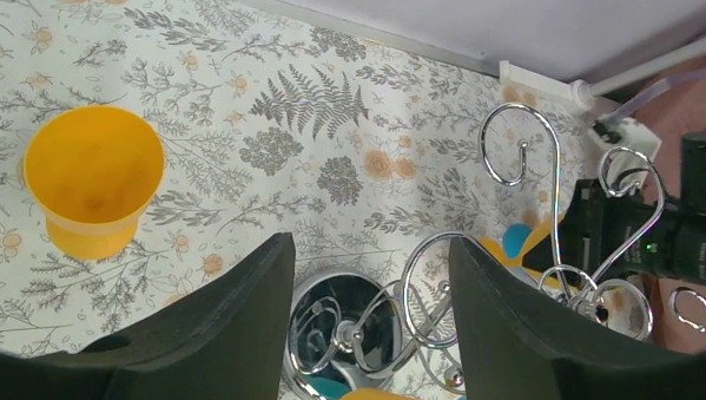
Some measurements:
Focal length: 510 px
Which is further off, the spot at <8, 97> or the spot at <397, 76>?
spot at <397, 76>
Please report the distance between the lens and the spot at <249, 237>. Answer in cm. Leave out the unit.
54.7
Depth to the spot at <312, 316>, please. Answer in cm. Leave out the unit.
53.5
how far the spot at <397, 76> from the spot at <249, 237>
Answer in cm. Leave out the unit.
31.3
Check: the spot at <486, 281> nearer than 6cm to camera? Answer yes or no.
no
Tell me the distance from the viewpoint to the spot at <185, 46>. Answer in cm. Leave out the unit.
56.9
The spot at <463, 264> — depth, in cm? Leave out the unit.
12.9
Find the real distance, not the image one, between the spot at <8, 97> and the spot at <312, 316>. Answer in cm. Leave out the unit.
35.6
